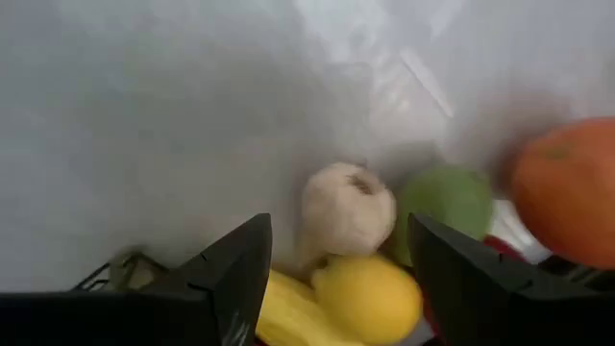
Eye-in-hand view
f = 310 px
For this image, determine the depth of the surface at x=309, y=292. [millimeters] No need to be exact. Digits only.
177
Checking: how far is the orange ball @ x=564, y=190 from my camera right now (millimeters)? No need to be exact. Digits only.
152
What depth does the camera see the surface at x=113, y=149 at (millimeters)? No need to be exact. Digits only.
157
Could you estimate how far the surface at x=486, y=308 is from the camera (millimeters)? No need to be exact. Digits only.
65
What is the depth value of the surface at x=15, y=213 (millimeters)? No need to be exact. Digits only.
164
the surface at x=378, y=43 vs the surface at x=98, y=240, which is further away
surface at x=98, y=240
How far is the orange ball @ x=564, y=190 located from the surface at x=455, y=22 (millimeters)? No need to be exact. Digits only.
99
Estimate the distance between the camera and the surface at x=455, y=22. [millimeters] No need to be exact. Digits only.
154
